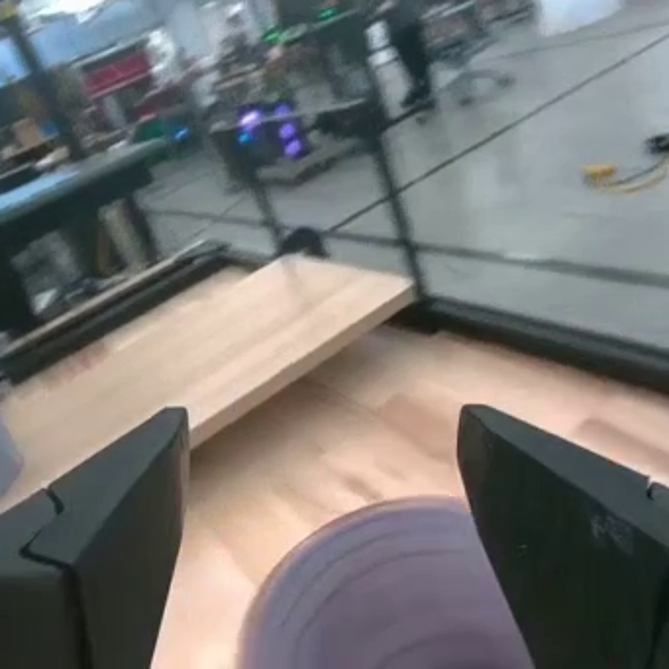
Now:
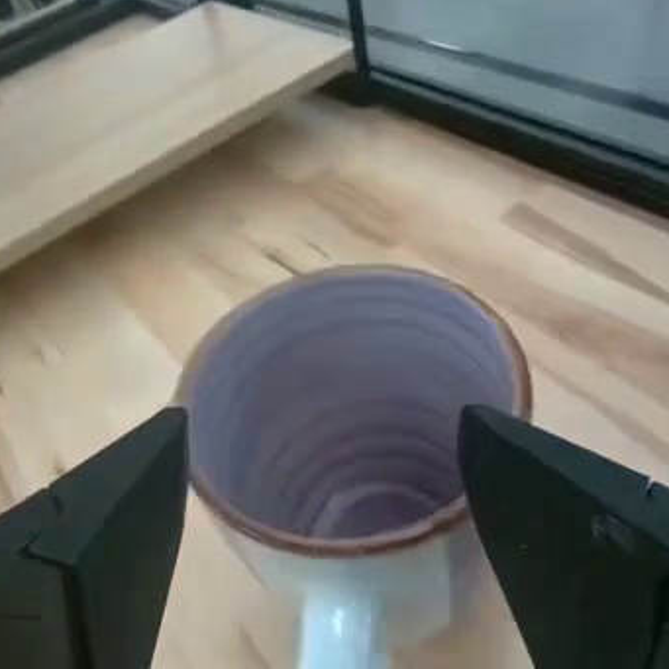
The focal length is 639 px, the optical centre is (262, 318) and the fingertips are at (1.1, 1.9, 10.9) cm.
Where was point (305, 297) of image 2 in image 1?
[374, 523]
